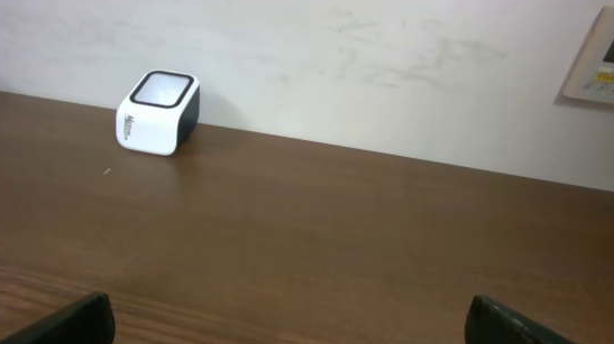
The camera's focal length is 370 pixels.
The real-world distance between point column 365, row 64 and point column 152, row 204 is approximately 37 centimeters.
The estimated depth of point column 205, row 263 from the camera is 34 centimeters.
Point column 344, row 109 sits 60 centimeters from the camera.
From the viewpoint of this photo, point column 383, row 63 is 56 centimeters away.
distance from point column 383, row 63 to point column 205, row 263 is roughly 39 centimeters
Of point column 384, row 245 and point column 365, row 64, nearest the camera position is point column 384, row 245.
